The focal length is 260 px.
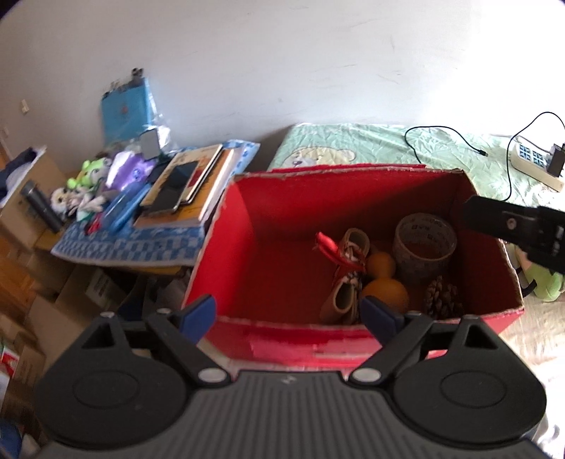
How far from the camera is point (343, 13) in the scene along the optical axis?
42.3 centimetres

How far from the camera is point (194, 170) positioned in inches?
21.44

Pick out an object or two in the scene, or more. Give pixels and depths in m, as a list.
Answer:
- red box (283, 275): 0.358 m
- tape roll (426, 247): 0.346 m

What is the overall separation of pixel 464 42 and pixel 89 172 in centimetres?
115.0

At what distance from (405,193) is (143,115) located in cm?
74.0

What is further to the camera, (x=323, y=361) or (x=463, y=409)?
(x=323, y=361)

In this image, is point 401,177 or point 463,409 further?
point 401,177

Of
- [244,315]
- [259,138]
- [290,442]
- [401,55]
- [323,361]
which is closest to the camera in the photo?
[290,442]

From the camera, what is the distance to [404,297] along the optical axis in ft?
0.840

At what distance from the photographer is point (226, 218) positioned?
0.291 meters

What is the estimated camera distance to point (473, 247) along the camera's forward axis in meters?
0.245

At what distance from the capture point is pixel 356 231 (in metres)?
0.345

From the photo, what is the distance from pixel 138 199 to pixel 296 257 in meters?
0.404

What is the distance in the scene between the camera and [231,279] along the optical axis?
0.301 m

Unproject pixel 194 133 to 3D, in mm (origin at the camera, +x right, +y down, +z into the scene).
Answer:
(-309, -322, 755)

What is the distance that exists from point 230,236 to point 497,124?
2.360 feet

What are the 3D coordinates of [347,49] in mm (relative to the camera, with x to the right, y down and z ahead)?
(129, -429, 490)

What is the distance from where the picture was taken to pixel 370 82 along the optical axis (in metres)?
0.540
